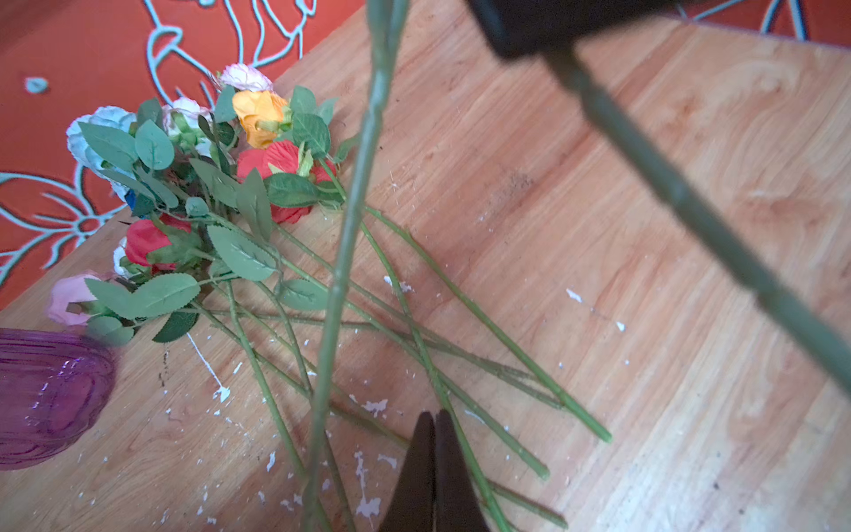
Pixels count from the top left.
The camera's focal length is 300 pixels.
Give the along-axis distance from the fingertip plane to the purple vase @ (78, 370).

14.1 centimeters.

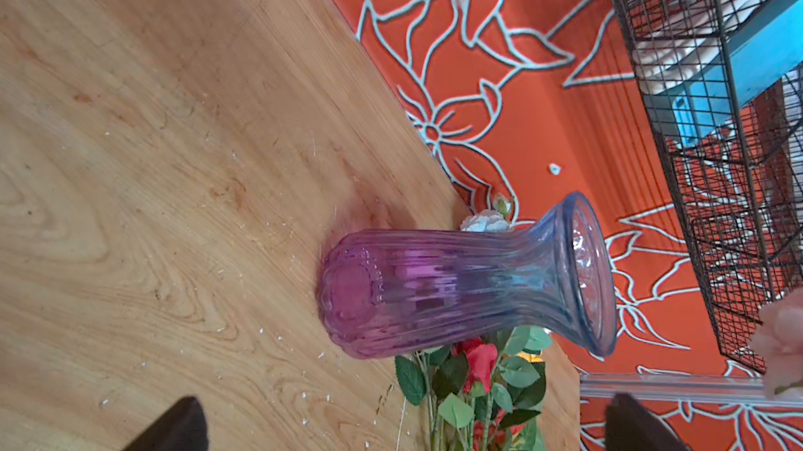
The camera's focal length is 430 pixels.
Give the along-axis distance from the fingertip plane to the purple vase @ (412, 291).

18.8 centimeters.

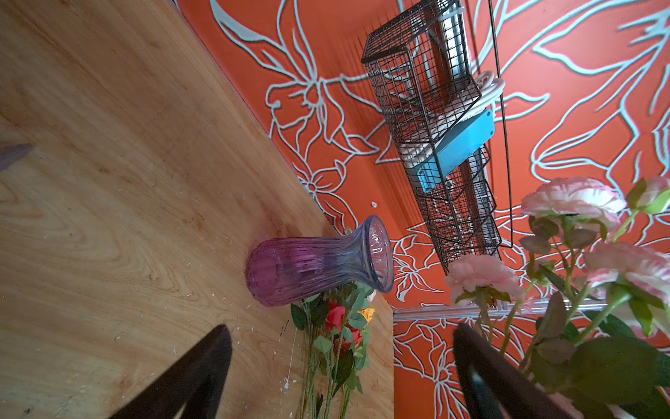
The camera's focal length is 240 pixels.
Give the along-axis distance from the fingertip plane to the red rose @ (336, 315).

27.3 centimeters.

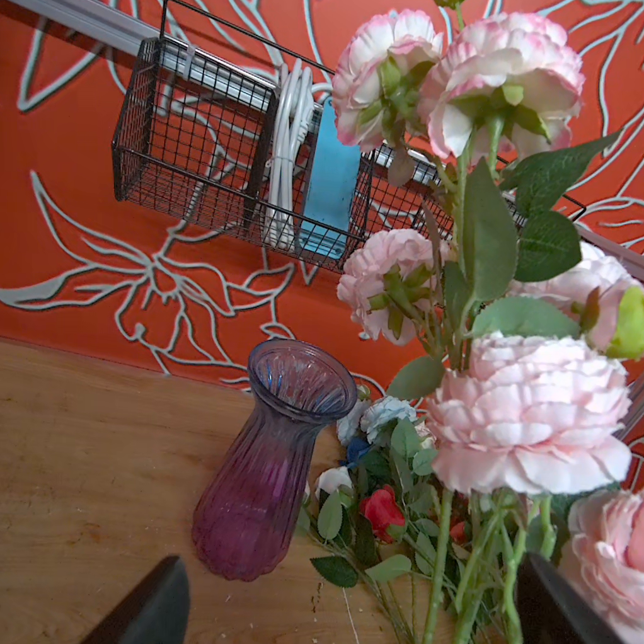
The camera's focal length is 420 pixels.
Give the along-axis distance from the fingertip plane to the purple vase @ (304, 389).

26.4 centimeters.

